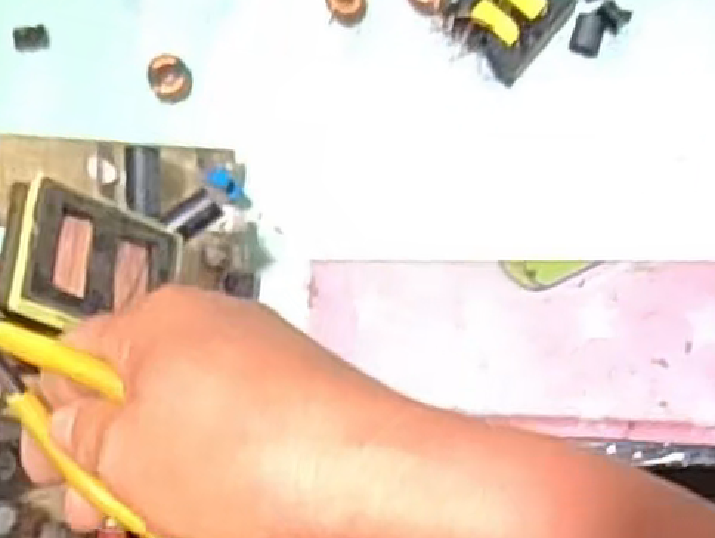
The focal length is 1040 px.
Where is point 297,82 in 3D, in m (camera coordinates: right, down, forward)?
(-0.025, -0.081, 0.481)

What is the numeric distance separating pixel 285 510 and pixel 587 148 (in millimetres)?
266

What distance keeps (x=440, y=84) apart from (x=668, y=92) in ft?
0.320

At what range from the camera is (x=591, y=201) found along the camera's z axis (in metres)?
0.444

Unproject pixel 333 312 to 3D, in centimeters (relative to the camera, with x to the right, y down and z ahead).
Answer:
(-1.0, 2.0, 45.9)

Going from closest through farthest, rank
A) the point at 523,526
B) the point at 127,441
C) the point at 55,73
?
1. the point at 523,526
2. the point at 127,441
3. the point at 55,73

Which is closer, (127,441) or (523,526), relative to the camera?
(523,526)

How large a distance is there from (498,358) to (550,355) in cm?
2.2

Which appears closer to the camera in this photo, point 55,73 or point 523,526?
point 523,526

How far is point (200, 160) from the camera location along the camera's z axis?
0.442 meters

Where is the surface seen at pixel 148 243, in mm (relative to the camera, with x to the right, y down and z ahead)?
(-71, -8, 374)

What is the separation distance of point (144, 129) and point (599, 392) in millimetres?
235

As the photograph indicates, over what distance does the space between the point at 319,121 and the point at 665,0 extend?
6.19 inches

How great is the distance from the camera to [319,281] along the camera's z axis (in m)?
0.465

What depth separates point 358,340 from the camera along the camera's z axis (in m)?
0.452

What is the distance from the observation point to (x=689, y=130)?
439mm

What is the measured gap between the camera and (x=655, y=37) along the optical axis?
445mm

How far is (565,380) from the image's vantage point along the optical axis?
433mm

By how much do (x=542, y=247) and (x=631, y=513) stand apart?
0.779ft

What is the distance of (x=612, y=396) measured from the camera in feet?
1.403

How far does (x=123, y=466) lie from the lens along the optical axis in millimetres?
251

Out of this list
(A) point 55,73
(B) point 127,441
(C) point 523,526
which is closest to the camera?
(C) point 523,526
